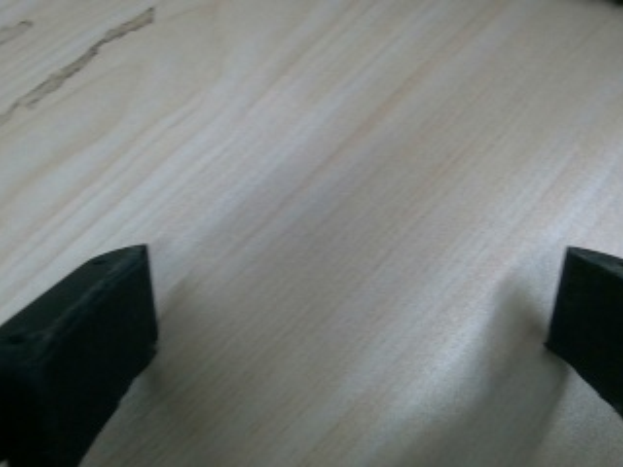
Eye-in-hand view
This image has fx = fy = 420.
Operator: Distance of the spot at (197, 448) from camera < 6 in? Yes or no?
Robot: yes
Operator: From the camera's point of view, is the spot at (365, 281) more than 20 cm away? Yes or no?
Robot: no
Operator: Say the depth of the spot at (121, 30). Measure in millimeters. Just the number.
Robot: 130
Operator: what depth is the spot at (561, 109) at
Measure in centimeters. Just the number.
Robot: 11.9
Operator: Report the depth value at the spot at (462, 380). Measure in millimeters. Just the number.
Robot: 95
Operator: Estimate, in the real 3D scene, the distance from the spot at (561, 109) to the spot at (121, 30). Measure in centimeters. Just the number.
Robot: 13.3
